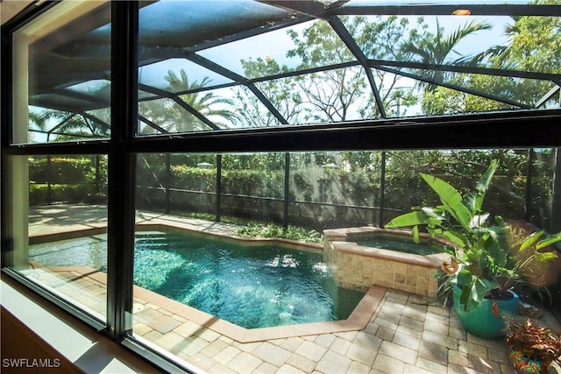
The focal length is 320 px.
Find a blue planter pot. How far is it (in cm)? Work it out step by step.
Location: (486, 315)
Edge pixels: (458, 315), (514, 314)
Span in pixels = sqrt((514 - 458)^2 + (315 - 314)^2) = 56 px
Physical span ≈ 53.0 cm
Distance from the camera = focal length * physical span / span in pixels = 320 * 53.0 / 56 = 302.9 cm
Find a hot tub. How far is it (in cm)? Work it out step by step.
Location: (380, 260)
Edge pixels: (324, 248), (435, 272)
Span in pixels = sqrt((435 - 324)^2 + (272 - 248)^2) = 114 px
Physical span ≈ 152.1 cm
Distance from the camera = focal length * physical span / span in pixels = 320 * 152.1 / 114 = 426.9 cm
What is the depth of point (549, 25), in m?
1.643
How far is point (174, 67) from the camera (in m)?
2.875
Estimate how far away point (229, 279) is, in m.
4.561
